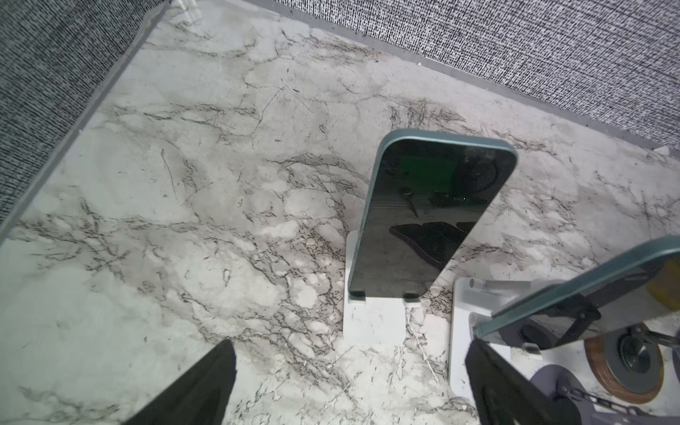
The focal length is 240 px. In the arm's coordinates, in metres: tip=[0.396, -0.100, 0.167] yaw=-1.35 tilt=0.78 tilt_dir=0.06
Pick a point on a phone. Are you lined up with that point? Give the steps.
Phone: pixel (440, 176)
Going straight down, the gripper lands at: (324, 316)
Offset right in the image ≈ 0.047 m
Offset up in the image ≈ 0.073 m
Image right, in the arm's axes = (cos(yaw), sin(yaw)) = (cos(-1.35), sin(-1.35)) = (0.219, -0.976)
Image up, in the arm's axes = (-sin(yaw), cos(yaw)) = (0.976, 0.219)
Move = offset right · image right + offset up · image up = 0.047 · (0.219, -0.976) + 0.073 · (0.976, 0.219) = (0.082, -0.030) m
Target = tip + move = (0.396, -0.100) + (0.082, -0.030) = (0.478, -0.130) m
Length of the move = √(0.082² + (-0.030)²) = 0.087 m
Lined up (within 0.02 m)? 0.087 ≥ 0.02, so no
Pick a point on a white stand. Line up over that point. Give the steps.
White stand: pixel (374, 317)
Going straight down, the gripper lands at: (324, 316)
Offset right in the image ≈ 0.051 m
Offset up in the image ≈ -0.001 m
Image right, in the arm's axes = (cos(yaw), sin(yaw)) = (cos(-1.35), sin(-1.35)) = (0.219, -0.976)
Image up, in the arm's axes = (-sin(yaw), cos(yaw)) = (0.976, 0.219)
Move = offset right · image right + offset up · image up = 0.051 · (0.219, -0.976) + (-0.001) · (0.976, 0.219) = (0.010, -0.050) m
Target = tip + move = (0.396, -0.100) + (0.010, -0.050) = (0.406, -0.150) m
Length of the move = √(0.010² + (-0.050)²) = 0.051 m
Lined up to begin with (within 0.02 m)? 0.051 ≥ 0.02, so no
